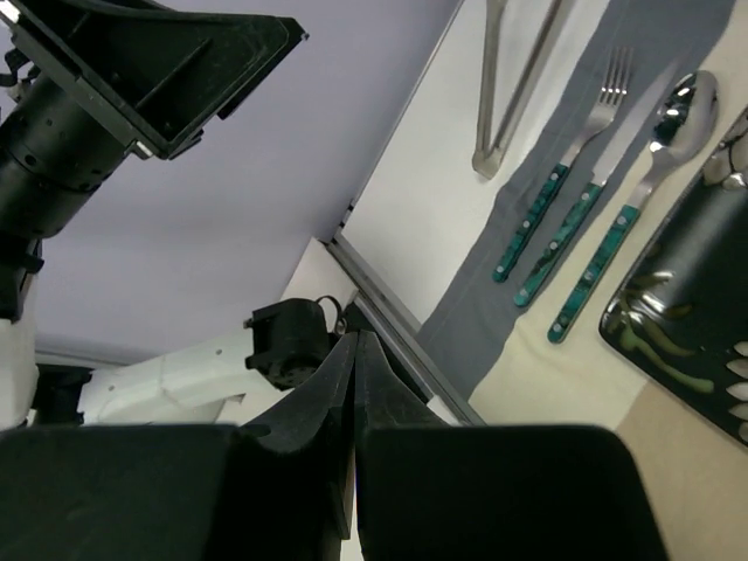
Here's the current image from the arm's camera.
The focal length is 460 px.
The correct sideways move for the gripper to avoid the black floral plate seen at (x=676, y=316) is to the left.
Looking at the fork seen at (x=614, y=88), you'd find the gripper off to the left in this shot.
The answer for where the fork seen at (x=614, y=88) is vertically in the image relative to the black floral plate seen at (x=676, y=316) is up.
